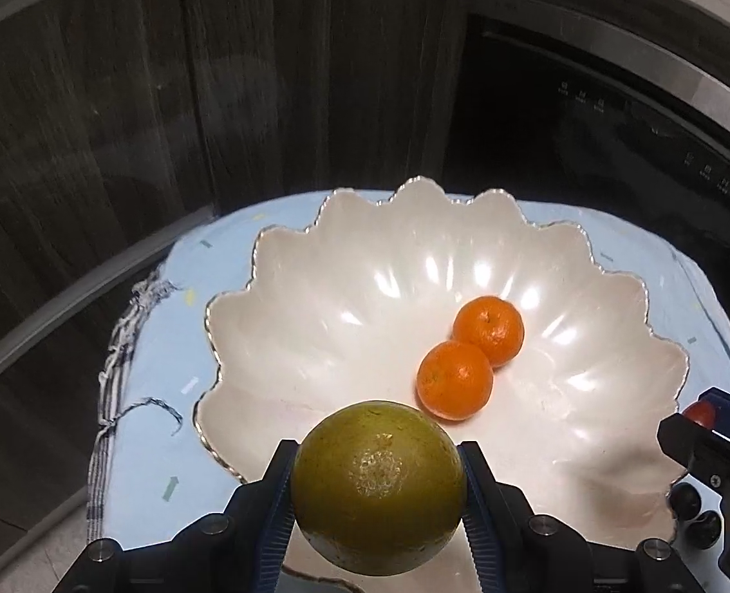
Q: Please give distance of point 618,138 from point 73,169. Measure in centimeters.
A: It's about 62.5 cm.
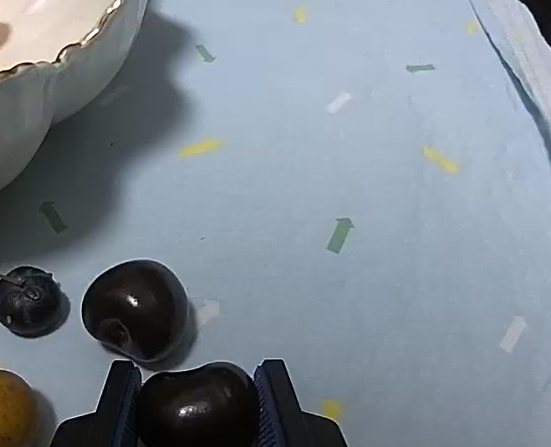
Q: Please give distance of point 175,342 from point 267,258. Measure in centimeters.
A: It's about 4.4 cm.
